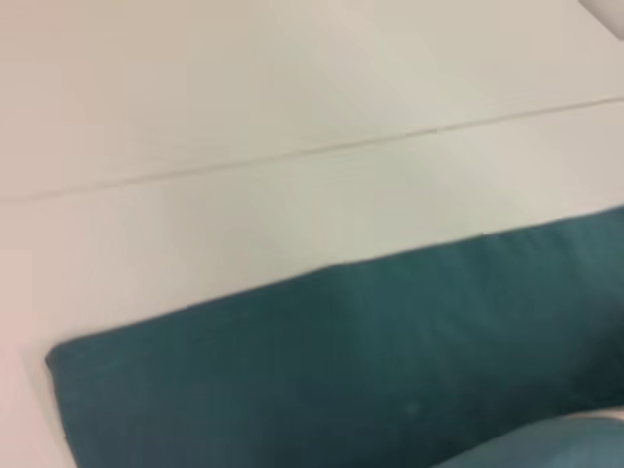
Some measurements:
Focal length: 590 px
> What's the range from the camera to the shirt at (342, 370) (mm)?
I'd estimate 350mm.
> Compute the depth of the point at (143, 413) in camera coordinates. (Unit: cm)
30cm.
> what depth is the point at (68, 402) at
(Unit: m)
The point at (68, 402) sits about 0.29m away.
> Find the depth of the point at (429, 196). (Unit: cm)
The camera is 48cm from the point at (429, 196).
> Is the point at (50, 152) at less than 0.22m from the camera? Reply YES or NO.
NO.
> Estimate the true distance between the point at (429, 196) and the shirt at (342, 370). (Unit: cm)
Somewhere around 18cm.
